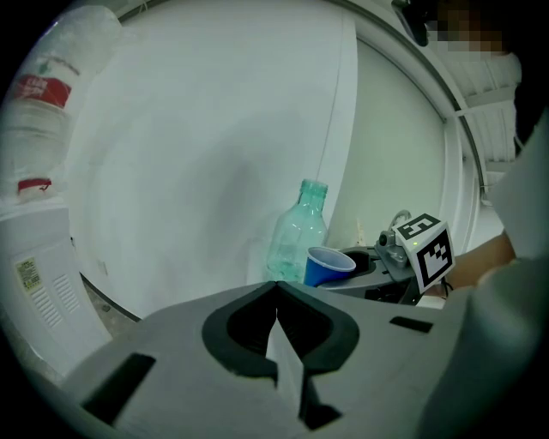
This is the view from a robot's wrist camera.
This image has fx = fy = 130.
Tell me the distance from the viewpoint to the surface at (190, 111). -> 31.6 centimetres
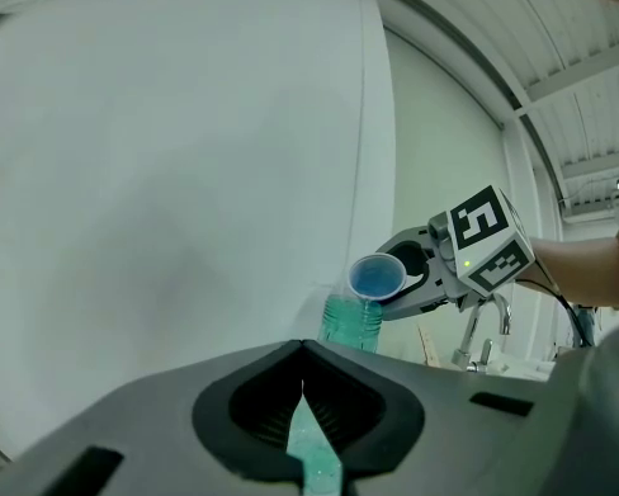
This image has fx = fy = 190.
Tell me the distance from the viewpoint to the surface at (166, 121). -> 23.7 centimetres
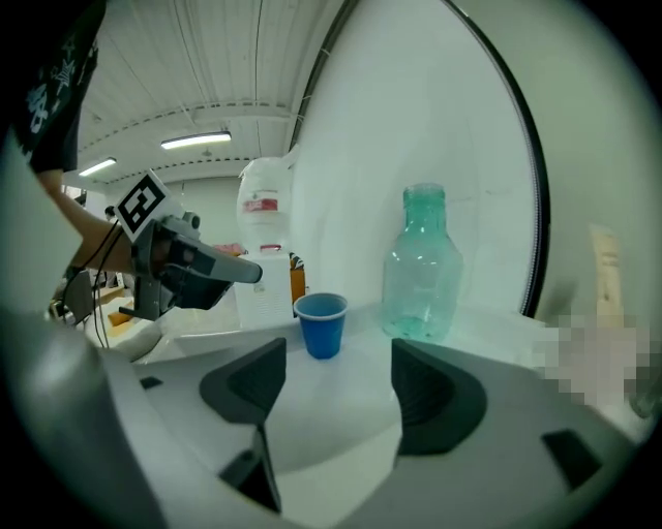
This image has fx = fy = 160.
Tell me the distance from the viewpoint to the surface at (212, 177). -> 305.7 centimetres
